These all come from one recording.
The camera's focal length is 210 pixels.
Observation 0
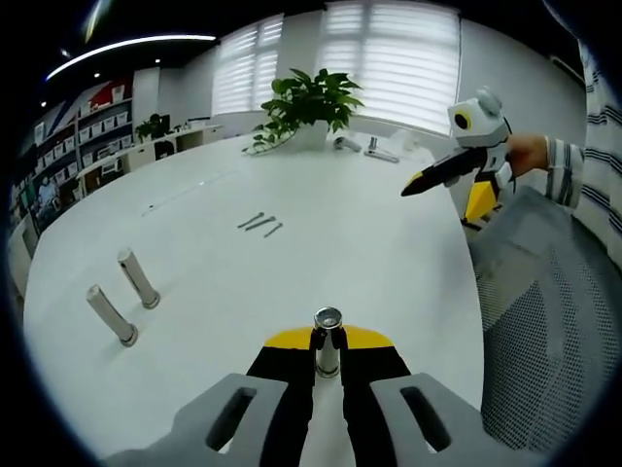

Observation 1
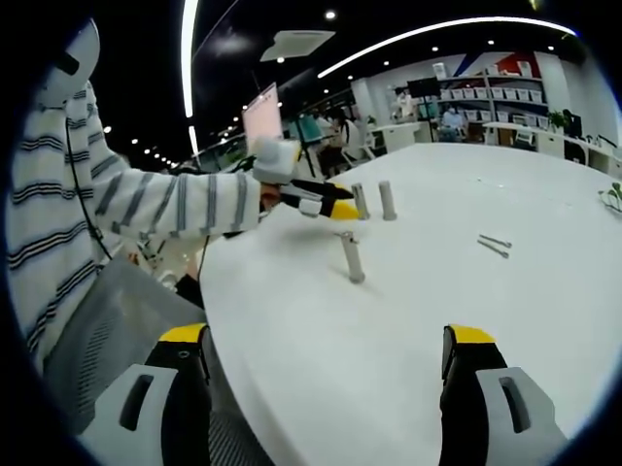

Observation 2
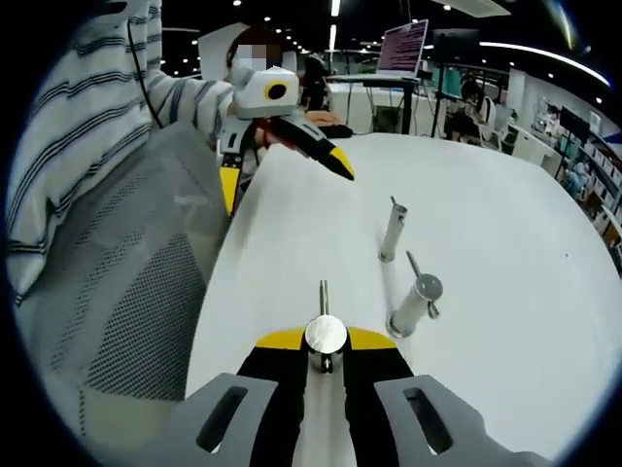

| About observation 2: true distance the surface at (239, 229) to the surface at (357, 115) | 189.6cm |
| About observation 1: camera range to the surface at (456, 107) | 326.5cm |
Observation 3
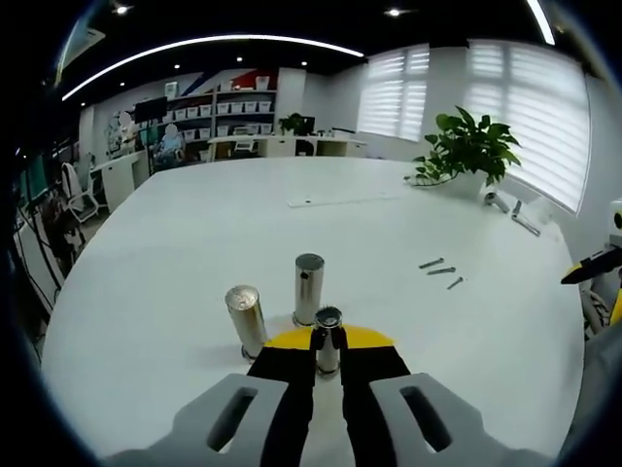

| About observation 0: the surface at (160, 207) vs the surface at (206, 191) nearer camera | The surface at (160, 207) |
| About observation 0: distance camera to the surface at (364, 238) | 28.8cm |
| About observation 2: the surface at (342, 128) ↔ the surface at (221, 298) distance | 46.3cm |
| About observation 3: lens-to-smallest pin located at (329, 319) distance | 10.6cm |
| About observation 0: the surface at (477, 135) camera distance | 18.4cm |
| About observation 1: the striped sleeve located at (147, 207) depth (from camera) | 23.7cm |
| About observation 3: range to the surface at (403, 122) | 277.7cm |
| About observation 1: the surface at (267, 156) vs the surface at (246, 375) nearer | The surface at (246, 375) |
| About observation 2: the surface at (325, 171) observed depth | 34.8cm |
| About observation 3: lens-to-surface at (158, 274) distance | 18.1cm |
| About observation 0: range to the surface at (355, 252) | 26.1cm |
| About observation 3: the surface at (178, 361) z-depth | 10.8cm |
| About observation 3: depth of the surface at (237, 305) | 9.8cm |
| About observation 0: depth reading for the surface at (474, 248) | 29.5cm |
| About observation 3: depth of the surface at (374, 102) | 323.2cm |
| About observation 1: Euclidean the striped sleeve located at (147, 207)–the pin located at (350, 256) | 31.3cm |
